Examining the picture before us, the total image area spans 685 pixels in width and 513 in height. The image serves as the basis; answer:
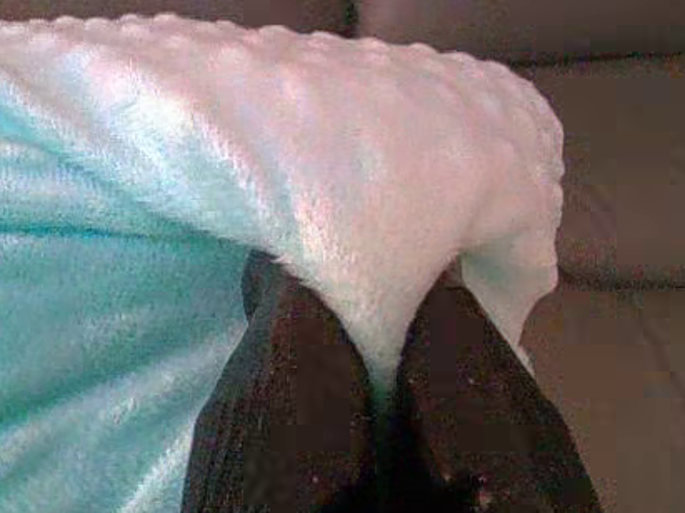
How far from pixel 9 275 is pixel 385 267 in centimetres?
6.0

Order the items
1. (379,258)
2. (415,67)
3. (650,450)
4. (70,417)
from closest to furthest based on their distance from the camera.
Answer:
(379,258) → (70,417) → (415,67) → (650,450)

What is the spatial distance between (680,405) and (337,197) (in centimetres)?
39.5

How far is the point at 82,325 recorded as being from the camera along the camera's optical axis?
100 mm

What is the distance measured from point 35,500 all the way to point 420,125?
77 millimetres

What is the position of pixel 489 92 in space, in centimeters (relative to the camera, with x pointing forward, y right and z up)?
(14.0, 3.1, 3.5)

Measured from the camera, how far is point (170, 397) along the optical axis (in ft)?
0.324

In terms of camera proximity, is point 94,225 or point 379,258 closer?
point 379,258

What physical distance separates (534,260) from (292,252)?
64 mm

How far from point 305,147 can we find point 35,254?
0.046 m

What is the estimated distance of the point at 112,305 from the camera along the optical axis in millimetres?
101

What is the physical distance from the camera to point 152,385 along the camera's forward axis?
3.94 inches

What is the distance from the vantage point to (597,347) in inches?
17.24

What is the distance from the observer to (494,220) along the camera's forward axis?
10.4 cm

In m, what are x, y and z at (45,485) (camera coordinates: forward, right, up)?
(0.092, -0.041, -0.032)

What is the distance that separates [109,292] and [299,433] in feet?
0.167

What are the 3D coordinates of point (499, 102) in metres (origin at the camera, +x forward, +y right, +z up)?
(0.138, 0.032, 0.032)

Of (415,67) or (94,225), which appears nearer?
(94,225)

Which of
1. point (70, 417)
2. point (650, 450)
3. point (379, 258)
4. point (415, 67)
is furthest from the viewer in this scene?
point (650, 450)

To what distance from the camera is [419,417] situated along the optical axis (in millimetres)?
66

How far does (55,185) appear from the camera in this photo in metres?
0.100

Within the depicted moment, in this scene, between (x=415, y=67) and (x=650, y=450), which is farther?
(x=650, y=450)

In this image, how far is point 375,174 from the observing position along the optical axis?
8.6cm
